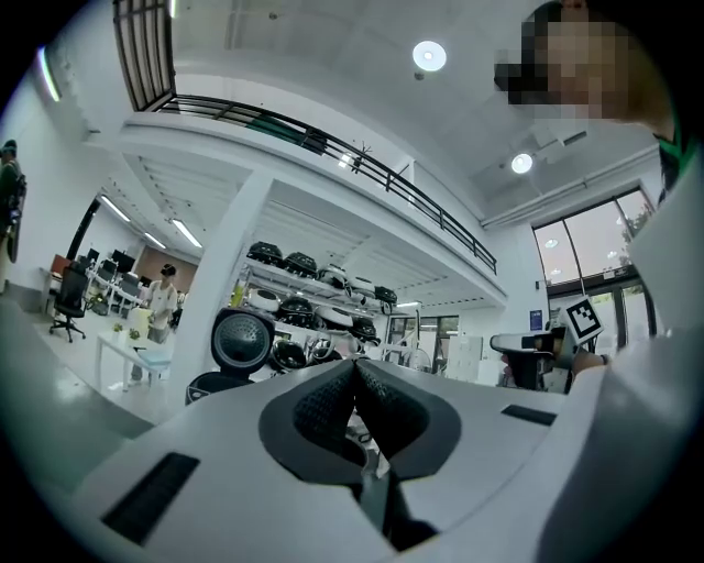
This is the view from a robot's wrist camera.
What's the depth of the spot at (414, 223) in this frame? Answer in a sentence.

The spot at (414, 223) lies at roughly 2.022 m from the camera.

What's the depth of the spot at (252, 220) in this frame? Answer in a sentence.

The spot at (252, 220) lies at roughly 1.257 m from the camera.

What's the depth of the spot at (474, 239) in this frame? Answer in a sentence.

The spot at (474, 239) lies at roughly 3.459 m from the camera.

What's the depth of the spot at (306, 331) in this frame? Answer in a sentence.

The spot at (306, 331) lies at roughly 1.348 m from the camera.

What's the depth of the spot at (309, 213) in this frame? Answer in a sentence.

The spot at (309, 213) lies at roughly 2.163 m from the camera.

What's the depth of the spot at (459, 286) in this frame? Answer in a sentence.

The spot at (459, 286) lies at roughly 3.431 m from the camera.

